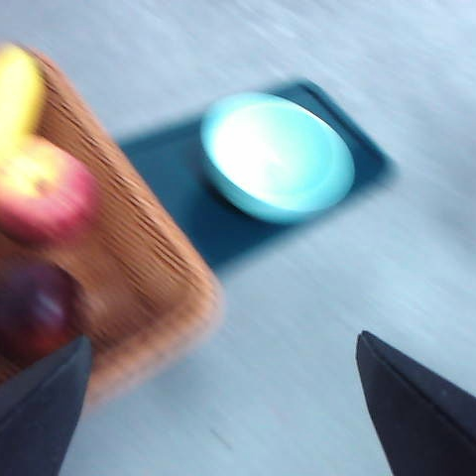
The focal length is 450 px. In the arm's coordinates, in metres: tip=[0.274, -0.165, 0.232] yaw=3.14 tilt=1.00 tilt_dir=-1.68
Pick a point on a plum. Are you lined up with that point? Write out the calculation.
Plum: at (31, 310)
Going straight down, the gripper lands at: (173, 475)
Gap right in the picture: about -0.092 m
Gap up in the picture: about 0.072 m
Picture right, in the arm's axes = (cos(yaw), sin(yaw)) = (cos(3.14), sin(3.14)) = (-1.000, 0.002)
Picture up, in the arm's axes = (-sin(yaw), cos(yaw)) = (-0.002, -1.000)
Move = gap right * picture right + gap up * picture up = -0.092 * (-1.000, 0.002) + 0.072 * (-0.002, -1.000) = (0.092, -0.072) m
Goal = tip + move = (0.274, -0.165) + (0.092, -0.072) = (0.366, -0.237) m
Distance to move = sqrt(0.092^2 + (-0.072)^2) = 0.117 m
Lined up (within 0.02 m)? 0.117 >= 0.02, so no
